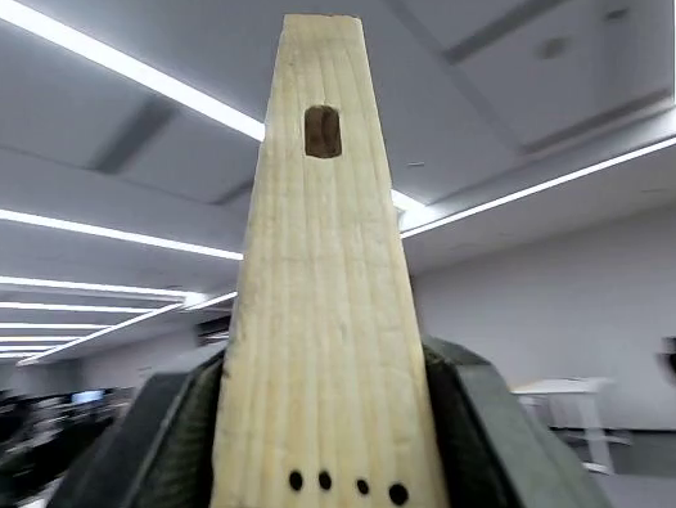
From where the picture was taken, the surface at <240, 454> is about 0.065 m away.
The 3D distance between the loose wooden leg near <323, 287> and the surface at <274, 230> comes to 0.020 m.
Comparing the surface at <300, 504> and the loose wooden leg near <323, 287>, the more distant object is the loose wooden leg near <323, 287>.
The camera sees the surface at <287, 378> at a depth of 0.072 m.
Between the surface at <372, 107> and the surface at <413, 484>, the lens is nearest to the surface at <413, 484>.
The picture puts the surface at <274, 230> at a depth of 0.095 m.
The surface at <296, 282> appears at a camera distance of 0.086 m.
